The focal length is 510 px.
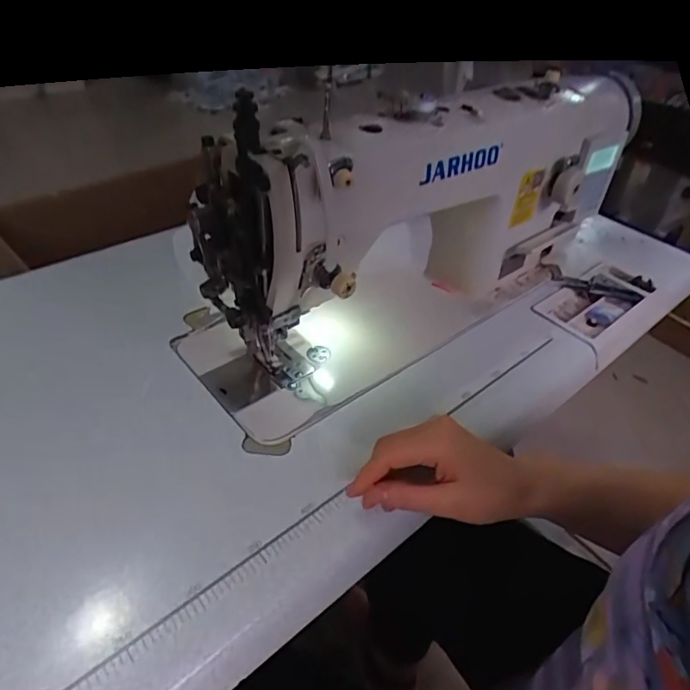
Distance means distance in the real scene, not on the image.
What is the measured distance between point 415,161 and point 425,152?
17 millimetres

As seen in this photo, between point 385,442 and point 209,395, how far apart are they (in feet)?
0.602

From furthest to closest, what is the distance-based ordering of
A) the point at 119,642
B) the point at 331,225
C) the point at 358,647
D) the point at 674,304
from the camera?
the point at 358,647 → the point at 674,304 → the point at 331,225 → the point at 119,642

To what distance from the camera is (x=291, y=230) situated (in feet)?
1.320

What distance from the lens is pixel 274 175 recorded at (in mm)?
378

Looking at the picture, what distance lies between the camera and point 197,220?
0.447 metres

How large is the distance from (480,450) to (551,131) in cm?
38.0

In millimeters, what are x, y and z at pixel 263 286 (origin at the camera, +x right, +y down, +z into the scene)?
(-74, -53, 468)

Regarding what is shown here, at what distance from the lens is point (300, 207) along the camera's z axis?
391 mm

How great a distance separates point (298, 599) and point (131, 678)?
0.112 m

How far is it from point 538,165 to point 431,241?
14.8 cm

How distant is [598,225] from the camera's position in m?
0.805

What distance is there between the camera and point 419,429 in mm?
398

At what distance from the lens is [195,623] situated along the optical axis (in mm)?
342

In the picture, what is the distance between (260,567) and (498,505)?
0.594 feet

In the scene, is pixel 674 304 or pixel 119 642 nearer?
pixel 119 642

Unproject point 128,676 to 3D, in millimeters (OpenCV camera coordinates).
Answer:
(-133, 204, 316)

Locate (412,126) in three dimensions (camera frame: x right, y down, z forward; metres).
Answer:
(0.061, -0.197, 0.465)

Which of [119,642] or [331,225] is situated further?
[331,225]

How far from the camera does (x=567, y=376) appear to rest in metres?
0.572

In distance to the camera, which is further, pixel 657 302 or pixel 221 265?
pixel 657 302

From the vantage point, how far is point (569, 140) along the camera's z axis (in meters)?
0.599

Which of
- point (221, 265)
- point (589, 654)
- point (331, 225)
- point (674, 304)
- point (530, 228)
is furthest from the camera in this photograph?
point (674, 304)
